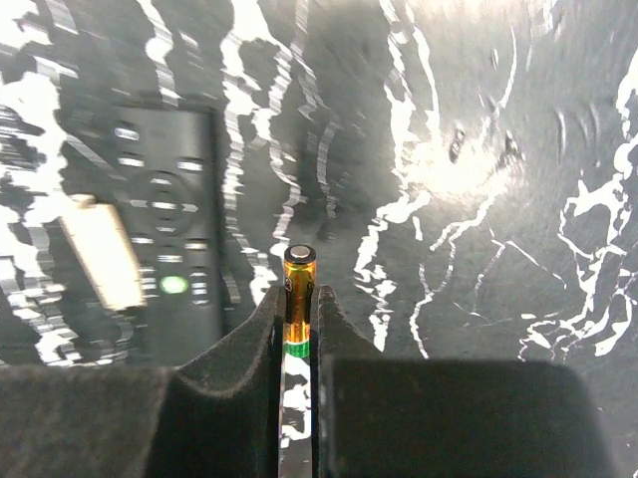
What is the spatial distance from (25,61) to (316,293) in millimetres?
153

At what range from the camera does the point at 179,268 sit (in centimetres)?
19.6

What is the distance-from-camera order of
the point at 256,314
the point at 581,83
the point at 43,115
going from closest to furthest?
1. the point at 256,314
2. the point at 581,83
3. the point at 43,115

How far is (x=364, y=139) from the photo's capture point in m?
0.18

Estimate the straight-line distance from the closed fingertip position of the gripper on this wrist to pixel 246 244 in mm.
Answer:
64

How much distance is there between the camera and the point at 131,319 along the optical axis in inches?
9.06

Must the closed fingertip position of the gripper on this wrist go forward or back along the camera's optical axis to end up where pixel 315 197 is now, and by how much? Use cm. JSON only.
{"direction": "forward", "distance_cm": 4.2}

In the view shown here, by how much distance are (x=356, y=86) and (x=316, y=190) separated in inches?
1.83

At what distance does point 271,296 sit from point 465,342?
0.13m

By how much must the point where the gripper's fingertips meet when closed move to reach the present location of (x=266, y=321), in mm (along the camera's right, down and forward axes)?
(-7, 1, -43)

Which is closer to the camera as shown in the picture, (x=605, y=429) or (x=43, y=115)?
(x=43, y=115)

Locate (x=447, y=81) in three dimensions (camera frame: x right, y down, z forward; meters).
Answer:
(0.049, -0.061, 0.165)

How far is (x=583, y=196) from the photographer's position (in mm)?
181

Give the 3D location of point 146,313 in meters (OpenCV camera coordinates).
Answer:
(-0.085, 0.036, 0.211)

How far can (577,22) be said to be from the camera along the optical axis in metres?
0.15

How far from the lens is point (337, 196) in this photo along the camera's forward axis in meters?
0.19

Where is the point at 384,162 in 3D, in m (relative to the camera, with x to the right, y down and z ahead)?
(0.027, -0.032, 0.181)

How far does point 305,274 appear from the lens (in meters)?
0.13

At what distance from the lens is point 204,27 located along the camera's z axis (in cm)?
16.3

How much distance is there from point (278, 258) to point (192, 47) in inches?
3.80

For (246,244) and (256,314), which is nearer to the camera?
(256,314)

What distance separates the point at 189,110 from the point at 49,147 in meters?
0.07

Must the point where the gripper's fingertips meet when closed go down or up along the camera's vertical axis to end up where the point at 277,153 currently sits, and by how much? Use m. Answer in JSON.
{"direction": "up", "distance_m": 0.055}

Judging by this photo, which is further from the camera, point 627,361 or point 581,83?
point 627,361

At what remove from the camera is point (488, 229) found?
19.1 centimetres

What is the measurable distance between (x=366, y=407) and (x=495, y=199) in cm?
17.1

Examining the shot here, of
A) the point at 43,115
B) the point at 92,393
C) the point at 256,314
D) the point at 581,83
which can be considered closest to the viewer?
the point at 92,393
